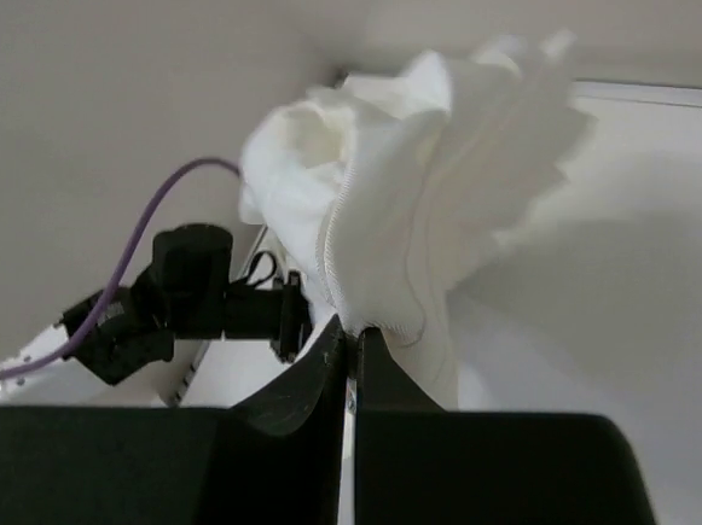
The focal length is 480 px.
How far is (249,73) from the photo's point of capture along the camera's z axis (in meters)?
0.822

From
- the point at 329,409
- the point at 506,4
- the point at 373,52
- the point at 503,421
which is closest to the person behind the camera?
the point at 503,421

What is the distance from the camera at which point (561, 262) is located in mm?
527

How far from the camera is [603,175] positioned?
0.528m

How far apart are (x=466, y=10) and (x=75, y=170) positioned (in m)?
0.582

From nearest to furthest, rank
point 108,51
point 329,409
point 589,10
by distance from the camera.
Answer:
1. point 329,409
2. point 589,10
3. point 108,51

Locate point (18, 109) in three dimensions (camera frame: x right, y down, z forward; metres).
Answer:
(-0.431, -0.199, 0.631)

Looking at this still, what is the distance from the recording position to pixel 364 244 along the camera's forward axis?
0.474ft

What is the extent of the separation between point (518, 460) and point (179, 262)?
1.421 ft

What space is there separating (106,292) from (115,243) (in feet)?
1.219

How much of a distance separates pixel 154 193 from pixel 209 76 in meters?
0.211

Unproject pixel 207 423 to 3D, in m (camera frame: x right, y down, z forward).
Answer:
(-0.010, 0.011, 0.034)

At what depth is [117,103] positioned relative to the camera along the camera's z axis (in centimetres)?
70.5

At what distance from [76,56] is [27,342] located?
42.4 centimetres

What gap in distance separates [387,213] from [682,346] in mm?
426

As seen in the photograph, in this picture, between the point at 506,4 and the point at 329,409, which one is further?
the point at 506,4

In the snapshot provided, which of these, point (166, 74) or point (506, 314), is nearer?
point (506, 314)

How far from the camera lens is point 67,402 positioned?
428 mm

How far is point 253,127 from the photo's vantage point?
0.862 m

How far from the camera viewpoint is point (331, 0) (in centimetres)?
72.1

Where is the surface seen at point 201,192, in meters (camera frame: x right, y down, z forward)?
(-0.260, -0.122, 0.837)

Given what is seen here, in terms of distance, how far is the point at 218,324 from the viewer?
1.559 feet

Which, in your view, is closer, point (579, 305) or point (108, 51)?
point (579, 305)
